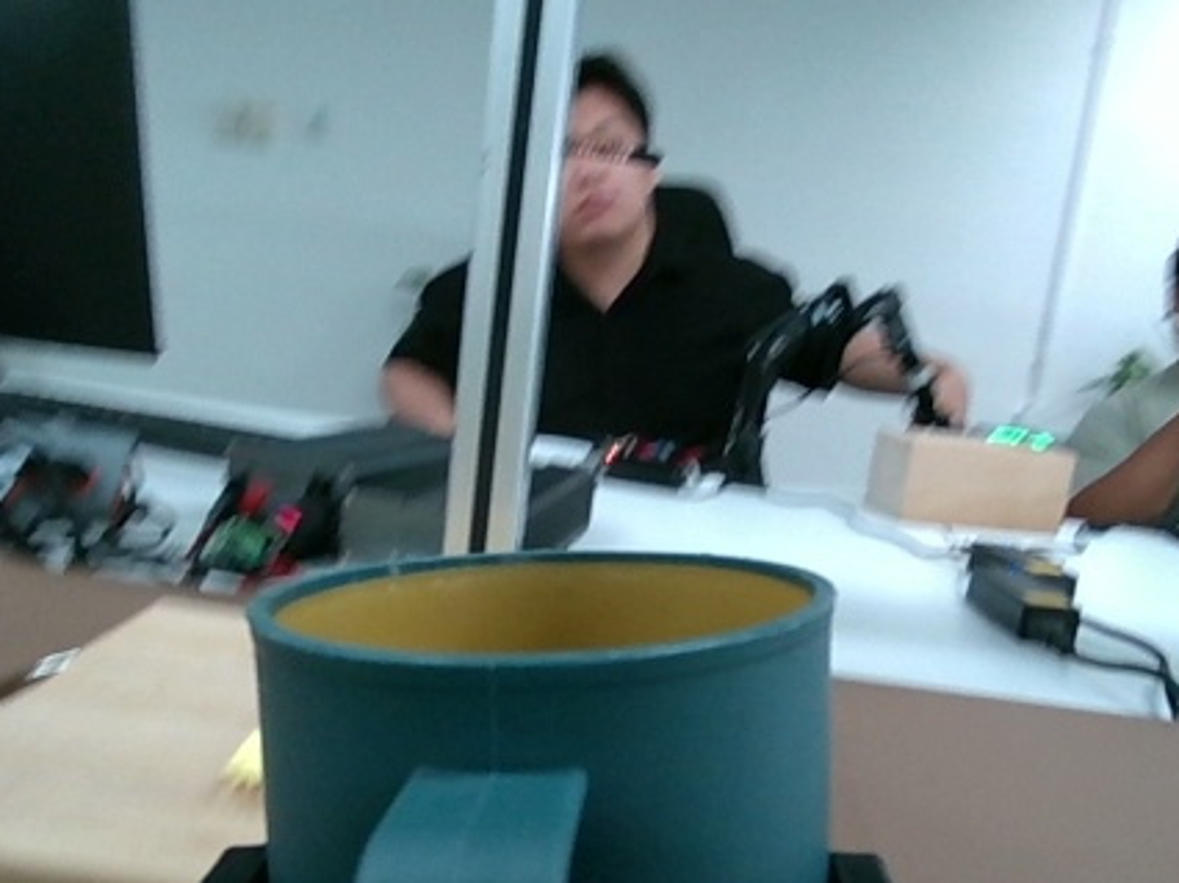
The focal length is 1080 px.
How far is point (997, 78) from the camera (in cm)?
297.1
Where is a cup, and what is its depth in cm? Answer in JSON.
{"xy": [543, 815], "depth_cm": 10.3}
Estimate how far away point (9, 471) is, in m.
0.704
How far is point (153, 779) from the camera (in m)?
0.380
